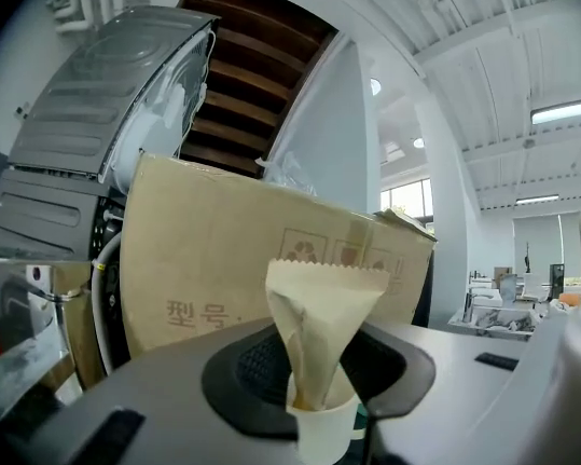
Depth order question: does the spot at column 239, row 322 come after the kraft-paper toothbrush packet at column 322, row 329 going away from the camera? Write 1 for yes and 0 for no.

1

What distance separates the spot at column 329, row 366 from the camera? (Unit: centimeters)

6.4 cm

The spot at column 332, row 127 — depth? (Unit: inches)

34.0 in

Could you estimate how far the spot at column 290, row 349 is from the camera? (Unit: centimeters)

6.8 cm

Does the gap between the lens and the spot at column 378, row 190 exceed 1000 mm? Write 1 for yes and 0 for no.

0

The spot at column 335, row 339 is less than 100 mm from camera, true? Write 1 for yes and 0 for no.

1

